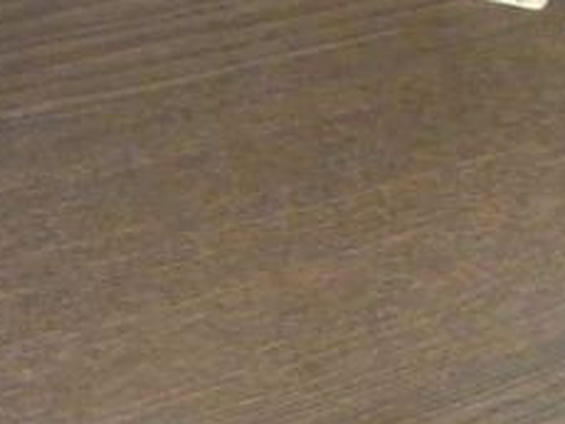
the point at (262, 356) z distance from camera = 0.283 m.
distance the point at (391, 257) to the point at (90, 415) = 0.116 m.
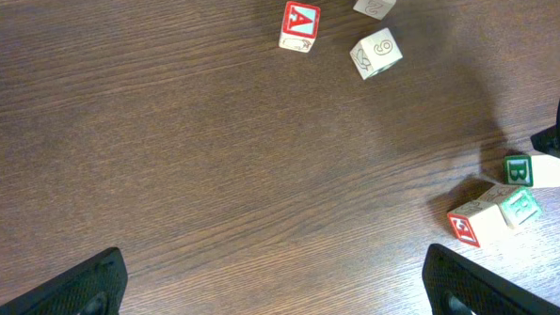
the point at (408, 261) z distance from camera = 0.292 m.
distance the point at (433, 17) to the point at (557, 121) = 0.147 m.
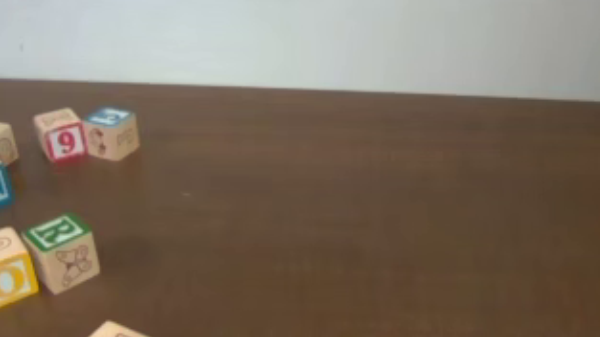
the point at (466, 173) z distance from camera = 0.483 m.
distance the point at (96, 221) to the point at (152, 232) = 0.043 m.
